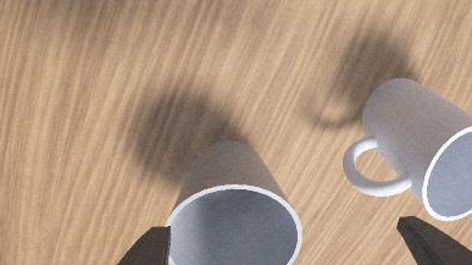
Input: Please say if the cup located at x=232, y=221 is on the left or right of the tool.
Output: left
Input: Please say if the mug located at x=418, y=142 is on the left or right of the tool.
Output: right
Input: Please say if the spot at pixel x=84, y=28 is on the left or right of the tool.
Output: left
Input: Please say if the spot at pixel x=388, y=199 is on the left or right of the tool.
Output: right
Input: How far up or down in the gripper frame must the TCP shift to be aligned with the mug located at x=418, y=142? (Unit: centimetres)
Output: up by 1.4
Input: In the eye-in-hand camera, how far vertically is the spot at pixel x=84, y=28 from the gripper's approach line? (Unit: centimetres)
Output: up by 7.0
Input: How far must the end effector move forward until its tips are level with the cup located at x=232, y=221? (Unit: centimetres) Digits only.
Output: 13.0
